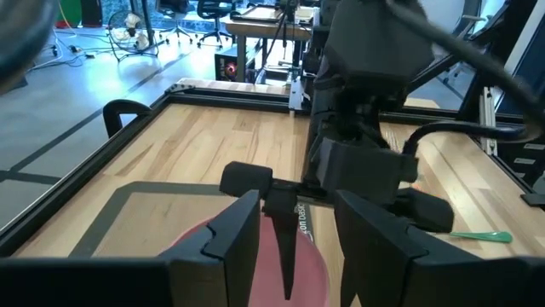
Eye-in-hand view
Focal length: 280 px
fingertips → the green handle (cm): 42.7
